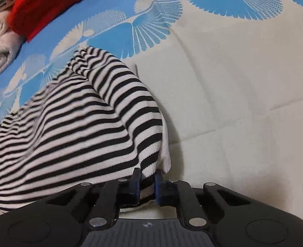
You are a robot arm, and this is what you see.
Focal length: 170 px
Which of these is closer to the viewer: the spot at column 20, row 103 or the cream-and-blue sheet @ column 240, row 89? Reply in plain English.
The cream-and-blue sheet @ column 240, row 89, by the look of it.
From where this photo was taken, how far away is the spot at column 89, row 4? Answer in a sentence.
The spot at column 89, row 4 sits about 55.9 cm away.
70 cm: is the spot at column 198, row 13 farther than that from the camera?
no
I need to know which of the spot at column 160, row 58 and the spot at column 222, row 166 is farther from the camera. Answer in a sentence.
The spot at column 160, row 58 is deeper.
What's the camera depth reading for the spot at column 128, row 199? Tell me briefly.
Approximately 8.7 cm.
